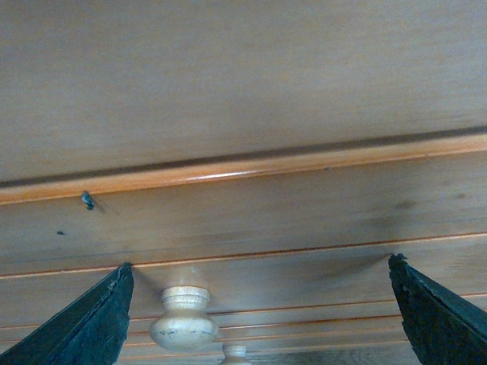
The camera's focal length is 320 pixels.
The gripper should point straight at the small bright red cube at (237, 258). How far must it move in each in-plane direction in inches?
small bright red cube not visible
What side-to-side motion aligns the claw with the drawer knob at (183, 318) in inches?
0.9 inches left
